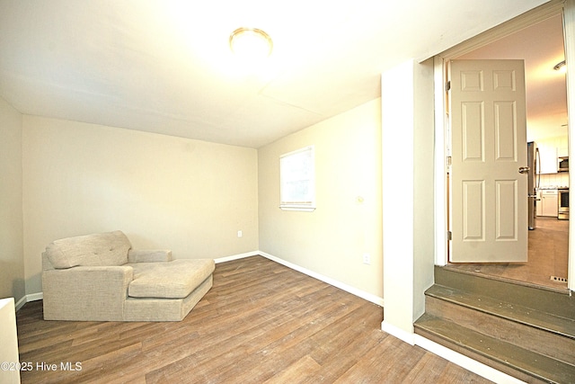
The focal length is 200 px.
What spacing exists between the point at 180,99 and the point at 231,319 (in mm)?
2370

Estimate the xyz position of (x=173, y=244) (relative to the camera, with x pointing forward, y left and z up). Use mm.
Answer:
(3340, 1905, -873)

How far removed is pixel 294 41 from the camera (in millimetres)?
1387

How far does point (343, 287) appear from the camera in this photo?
8.52 ft

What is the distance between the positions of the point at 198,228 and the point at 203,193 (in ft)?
2.10

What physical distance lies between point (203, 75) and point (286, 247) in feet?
9.29

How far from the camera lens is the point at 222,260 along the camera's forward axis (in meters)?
3.82

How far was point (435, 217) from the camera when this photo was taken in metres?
1.88

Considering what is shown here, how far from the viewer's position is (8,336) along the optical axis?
3.42 ft

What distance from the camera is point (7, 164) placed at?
2.12 meters

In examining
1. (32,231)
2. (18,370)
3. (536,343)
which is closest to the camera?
(18,370)

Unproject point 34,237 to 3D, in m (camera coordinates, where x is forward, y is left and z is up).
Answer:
(2.46, 3.12, -0.57)

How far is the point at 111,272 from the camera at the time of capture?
1964 millimetres

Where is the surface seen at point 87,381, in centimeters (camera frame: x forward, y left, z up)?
(132, 132, -125)

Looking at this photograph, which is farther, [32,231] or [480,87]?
[32,231]

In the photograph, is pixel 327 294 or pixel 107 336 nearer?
pixel 107 336

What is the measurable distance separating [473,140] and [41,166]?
16.2ft

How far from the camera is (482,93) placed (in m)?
1.95

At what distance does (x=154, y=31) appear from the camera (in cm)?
128

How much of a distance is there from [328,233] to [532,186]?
3.40m

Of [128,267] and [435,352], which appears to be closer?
[435,352]

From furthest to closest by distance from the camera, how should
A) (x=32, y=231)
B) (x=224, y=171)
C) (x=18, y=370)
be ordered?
(x=224, y=171), (x=32, y=231), (x=18, y=370)

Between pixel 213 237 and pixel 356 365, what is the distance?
3024 millimetres
